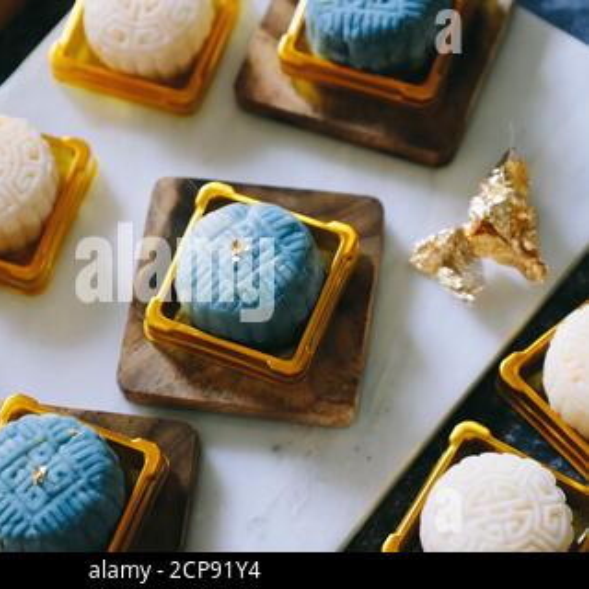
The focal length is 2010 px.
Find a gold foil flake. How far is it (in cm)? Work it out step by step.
Location: (486, 234)
Edge pixels: (442, 284), (527, 170)
Size in the image = √((527 - 442)² + (284 - 170)²) = 142 px
True size ≈ 4.9 cm
Depth = focal length × true size / size in the image = 2010 × 4.9 / 142 = 69.4 cm
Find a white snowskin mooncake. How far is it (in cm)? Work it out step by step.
Location: (496, 508)
Edge pixels: (422, 510), (569, 508)
Size in the image = √((569 - 422)² + (510 - 508)²) = 147 px
True size ≈ 4.7 cm
Depth = focal length × true size / size in the image = 2010 × 4.7 / 147 = 64.3 cm
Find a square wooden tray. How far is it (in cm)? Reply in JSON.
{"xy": [157, 431], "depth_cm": 68.1}
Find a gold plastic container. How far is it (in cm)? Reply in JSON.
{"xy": [133, 466], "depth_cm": 66.9}
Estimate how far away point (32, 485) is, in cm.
64.3
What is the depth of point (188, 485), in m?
0.673
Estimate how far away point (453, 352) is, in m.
0.692
